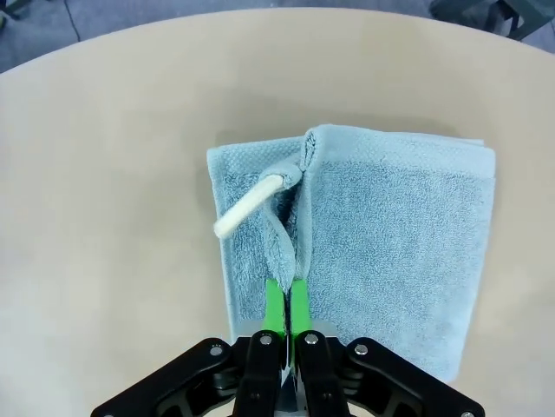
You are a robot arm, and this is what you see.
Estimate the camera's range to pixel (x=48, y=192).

188 mm.

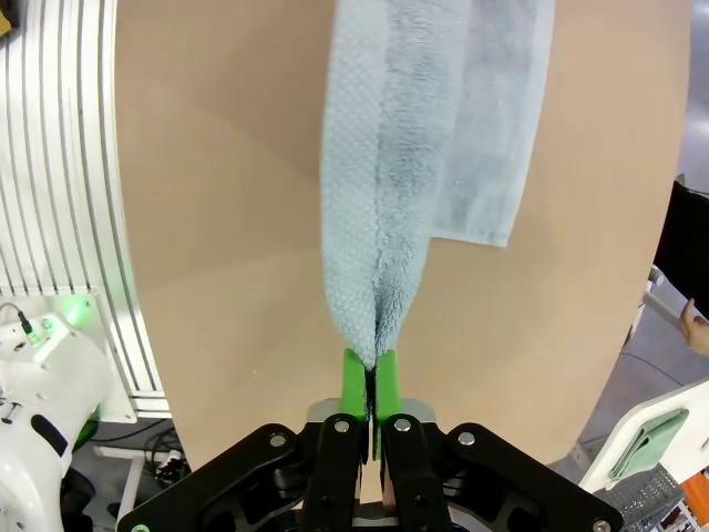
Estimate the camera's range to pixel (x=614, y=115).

328 mm.

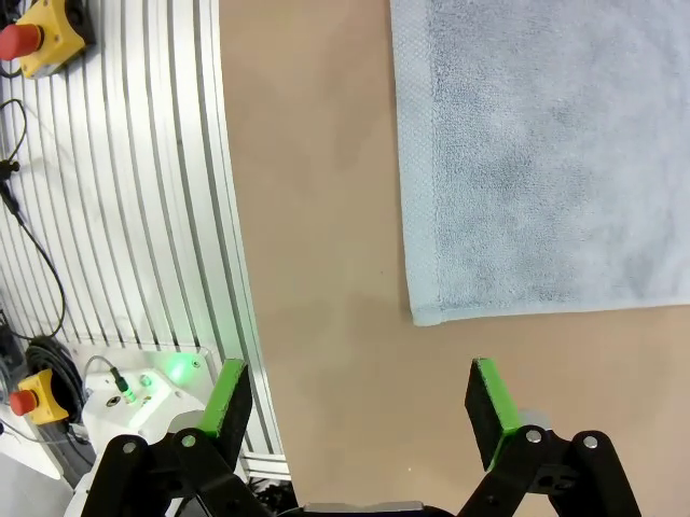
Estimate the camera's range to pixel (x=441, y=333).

239 mm.

